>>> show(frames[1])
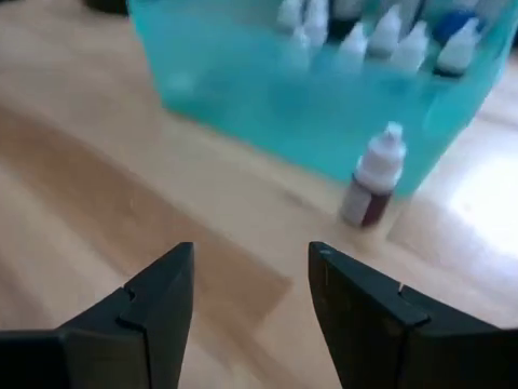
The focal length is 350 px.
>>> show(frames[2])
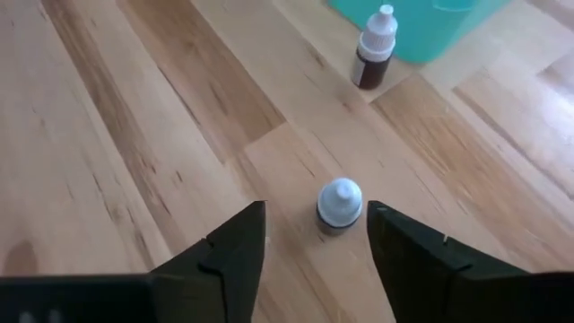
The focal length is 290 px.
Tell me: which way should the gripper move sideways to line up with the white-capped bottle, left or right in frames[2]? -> right
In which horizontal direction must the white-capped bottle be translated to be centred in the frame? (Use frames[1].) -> left
